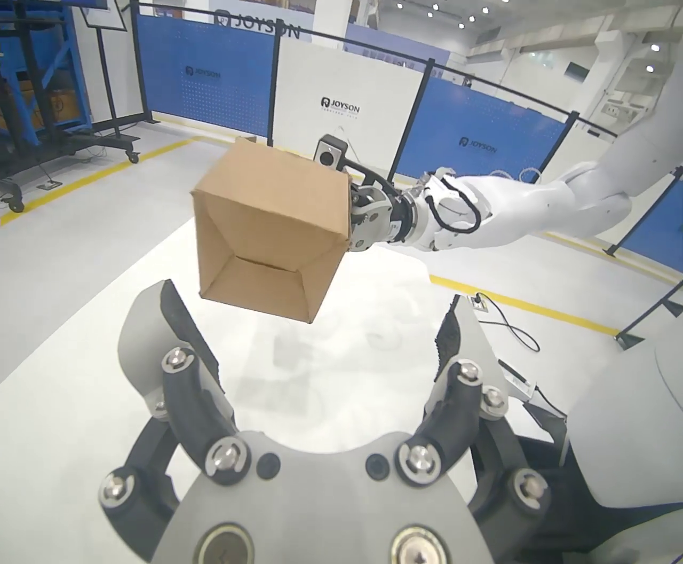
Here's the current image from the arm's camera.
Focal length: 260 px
Farther one, the spot at [414, 157] or the carton at [273, 214]?
The spot at [414, 157].

Which is nearer in depth, the spot at [116, 106] or the spot at [343, 267]?
The spot at [343, 267].

Estimate depth: the spot at [118, 189]. (in m)
~1.73 metres.

How far off is the spot at [414, 157] from the carton at [273, 214] in m?
~3.10 metres.

Seen from the camera, which is farther off, the spot at [475, 36] or the spot at [167, 165]?
The spot at [475, 36].

